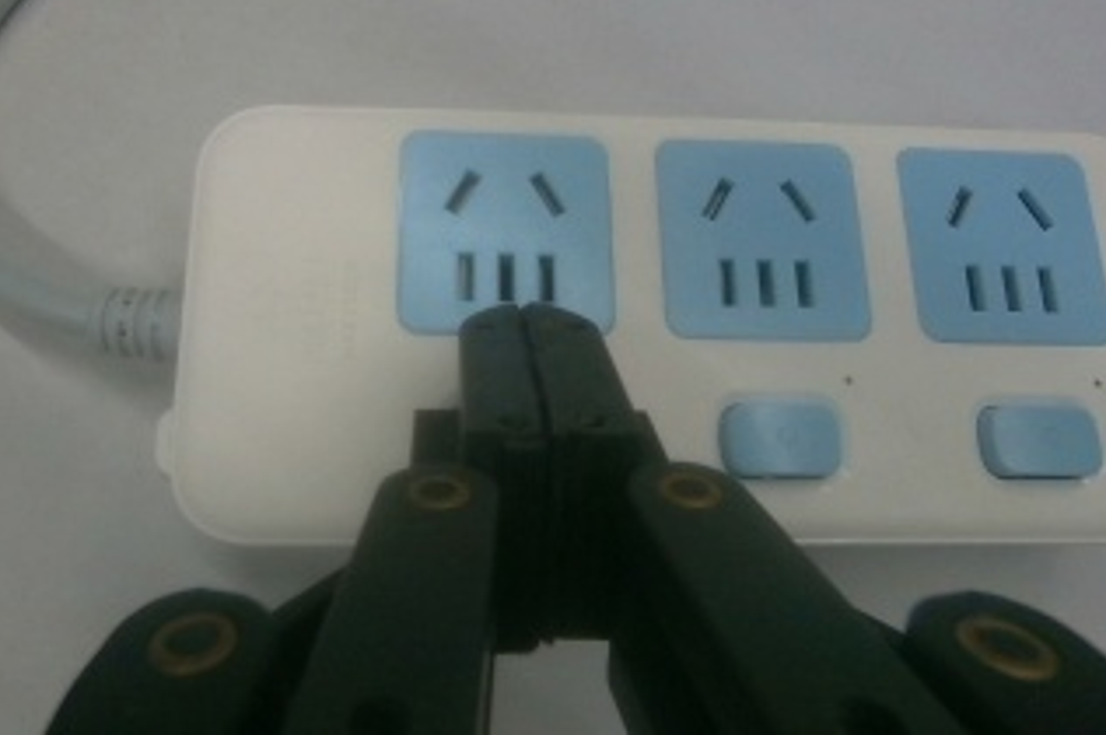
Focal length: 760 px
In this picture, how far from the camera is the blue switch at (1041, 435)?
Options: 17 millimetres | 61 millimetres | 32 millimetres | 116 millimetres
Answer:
116 millimetres
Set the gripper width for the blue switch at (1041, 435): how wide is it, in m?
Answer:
0.011 metres.
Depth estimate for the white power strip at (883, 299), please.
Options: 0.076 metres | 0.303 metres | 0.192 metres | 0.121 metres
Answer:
0.121 metres
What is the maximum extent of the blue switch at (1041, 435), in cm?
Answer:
1.9 centimetres.
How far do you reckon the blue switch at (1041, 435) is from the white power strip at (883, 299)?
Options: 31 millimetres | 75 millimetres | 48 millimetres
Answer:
31 millimetres
